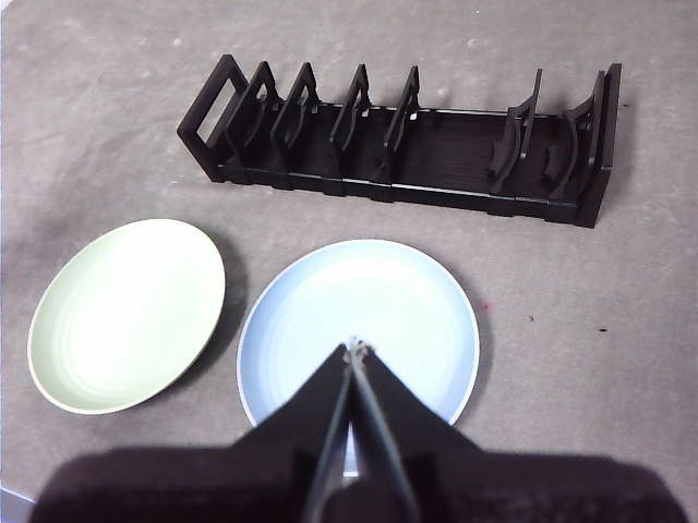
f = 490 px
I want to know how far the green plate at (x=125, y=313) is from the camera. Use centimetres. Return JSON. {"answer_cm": 49.4}
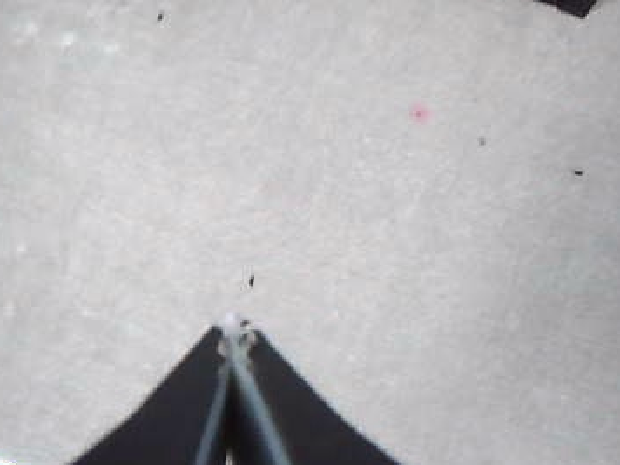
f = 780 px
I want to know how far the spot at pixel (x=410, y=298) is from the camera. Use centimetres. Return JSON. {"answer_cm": 41.8}
